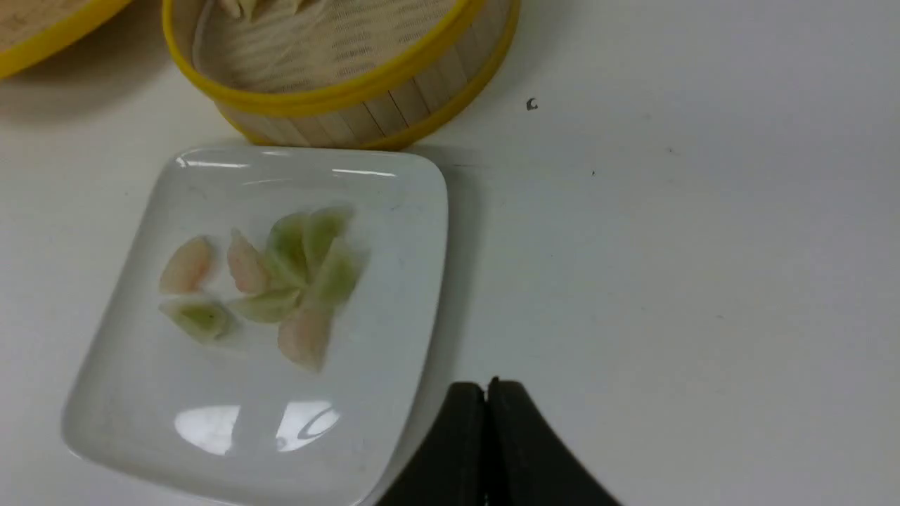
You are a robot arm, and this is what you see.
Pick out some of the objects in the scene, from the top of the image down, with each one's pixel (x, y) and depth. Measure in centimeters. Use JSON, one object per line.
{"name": "round bamboo steamer basket", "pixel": [384, 74], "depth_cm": 39.5}
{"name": "green dumpling", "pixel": [322, 226], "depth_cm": 43.3}
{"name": "green dumpling", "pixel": [285, 256], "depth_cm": 42.1}
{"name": "green dumpling", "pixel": [339, 273], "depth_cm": 41.7}
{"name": "green dumpling", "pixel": [273, 306], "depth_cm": 41.7}
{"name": "green dumpling", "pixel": [205, 321], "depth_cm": 43.5}
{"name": "white square plate", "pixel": [233, 420], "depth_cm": 40.5}

